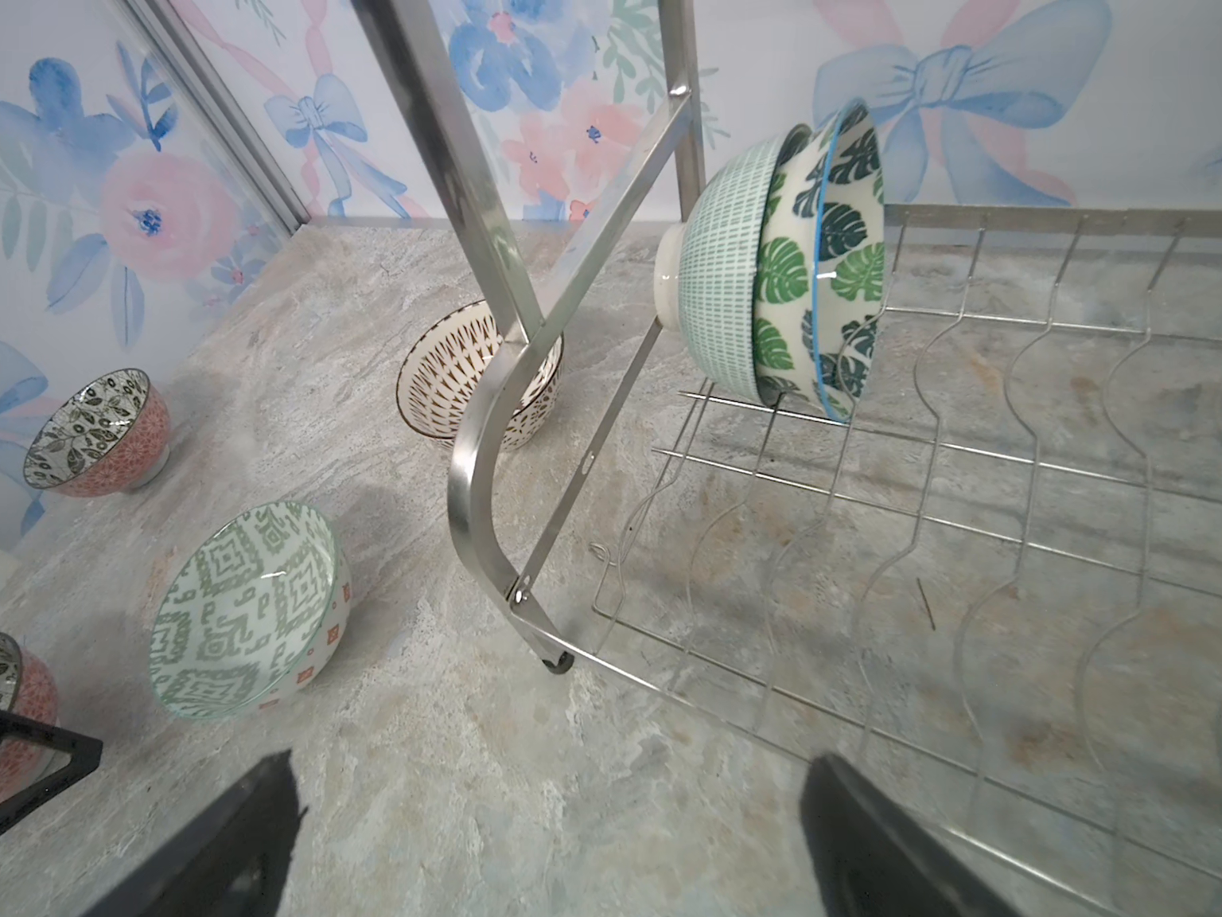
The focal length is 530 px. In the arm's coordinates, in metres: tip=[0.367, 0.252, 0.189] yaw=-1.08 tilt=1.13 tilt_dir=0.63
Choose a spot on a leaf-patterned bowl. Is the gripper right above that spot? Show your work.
Leaf-patterned bowl: pixel (17, 688)
Spot straight below the gripper: (661, 852)
Gap right in the image ≈ -0.369 m
Gap up in the image ≈ 0.085 m
Image right, in the arm's axes = (cos(yaw), sin(yaw)) = (cos(-1.08), sin(-1.08)) = (0.471, -0.882)
Image up, in the arm's axes = (-sin(yaw), cos(yaw)) = (0.882, 0.471)
Move = gap right × image right + gap up × image up = -0.369 × (0.471, -0.882) + 0.085 × (0.882, 0.471) = (-0.099, 0.365) m
New position = tip + move = (0.367, 0.252) + (-0.099, 0.365) = (0.268, 0.617) m
Length of the move = √((-0.099)² + 0.365²) = 0.378 m
Lined up (within 0.02 m)? 0.378 ≥ 0.02, so no
